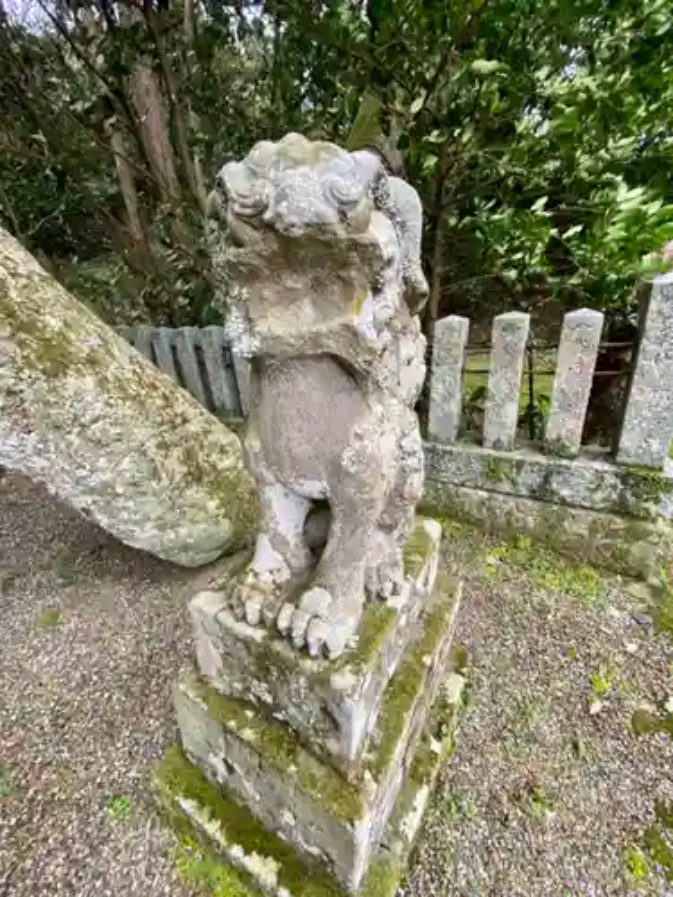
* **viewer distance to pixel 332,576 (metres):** 0.91
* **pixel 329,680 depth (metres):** 0.86
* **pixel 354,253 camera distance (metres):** 0.69
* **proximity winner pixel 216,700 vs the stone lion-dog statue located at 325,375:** stone lion-dog statue located at 325,375
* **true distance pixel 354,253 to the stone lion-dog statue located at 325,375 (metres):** 0.18
